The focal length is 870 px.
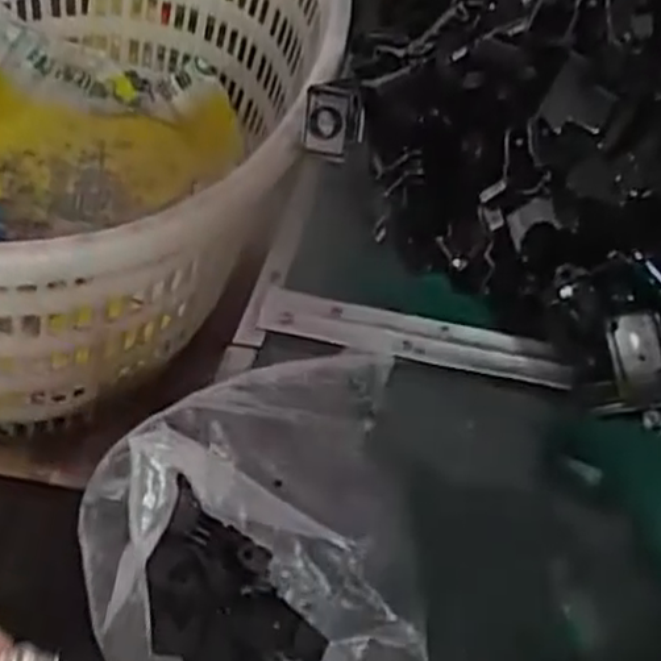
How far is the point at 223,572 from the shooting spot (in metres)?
0.404

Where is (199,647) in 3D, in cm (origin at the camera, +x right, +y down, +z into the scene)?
(-5.9, 14.1, 38.8)

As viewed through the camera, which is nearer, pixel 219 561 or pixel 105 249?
pixel 219 561

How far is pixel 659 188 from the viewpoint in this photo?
472mm

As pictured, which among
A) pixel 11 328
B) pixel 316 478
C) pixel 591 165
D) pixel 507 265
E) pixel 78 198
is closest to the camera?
pixel 316 478

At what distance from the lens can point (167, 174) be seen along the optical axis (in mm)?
1081

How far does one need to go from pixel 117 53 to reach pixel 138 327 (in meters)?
0.563

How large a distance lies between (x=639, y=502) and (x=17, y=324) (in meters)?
0.430

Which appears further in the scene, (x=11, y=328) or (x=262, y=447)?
(x=11, y=328)

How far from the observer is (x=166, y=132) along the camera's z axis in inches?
44.20

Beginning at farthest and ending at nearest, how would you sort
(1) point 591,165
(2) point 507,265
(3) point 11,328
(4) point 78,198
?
(4) point 78,198
(3) point 11,328
(2) point 507,265
(1) point 591,165

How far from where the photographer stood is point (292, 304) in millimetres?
549

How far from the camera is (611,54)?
499 millimetres

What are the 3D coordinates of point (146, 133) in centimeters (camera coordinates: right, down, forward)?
(-24.1, -25.9, 110.9)

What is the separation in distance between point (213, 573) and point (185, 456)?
5.7 centimetres

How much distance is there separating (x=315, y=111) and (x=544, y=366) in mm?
245

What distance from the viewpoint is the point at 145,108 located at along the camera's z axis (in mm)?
1122

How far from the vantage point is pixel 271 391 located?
448mm

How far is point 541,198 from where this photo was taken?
495mm

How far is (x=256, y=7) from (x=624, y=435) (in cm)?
71.2

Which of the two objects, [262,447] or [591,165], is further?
[591,165]

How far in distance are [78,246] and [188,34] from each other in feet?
2.071

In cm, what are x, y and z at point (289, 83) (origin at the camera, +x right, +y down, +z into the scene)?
(-4.9, -28.6, 99.2)
